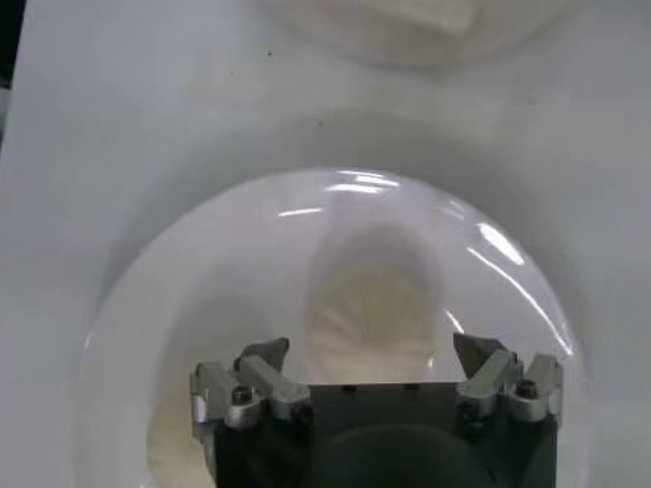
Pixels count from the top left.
Question: What is the distance between the point at column 277, row 127 and the bun at column 377, row 303, measured point to point?
Answer: 5.4 in or so.

Question: what's the real distance the point at column 357, row 32 to the point at column 194, row 187
Answer: Somewhere around 6.1 in.

Question: closest to cam between the point at column 381, row 394 and the bun at column 377, row 303?
Answer: The point at column 381, row 394.

Question: what depth is the point at column 194, row 187 at
Answer: It's 11.9 in away.

Question: Checking: how far is the point at column 186, row 45 from my camera right now?
Answer: 12.2 in or so.

Question: what is distance between the point at column 381, row 394 and the point at column 492, row 101
Answer: They're about 9.3 in apart.

Question: Could you estimate how far the point at column 171, row 267 is from the camera?
Answer: It's about 10.8 in away.

Question: Distance between the point at column 186, row 45 and the point at column 171, row 267 please
Answer: It comes to 6.1 in.

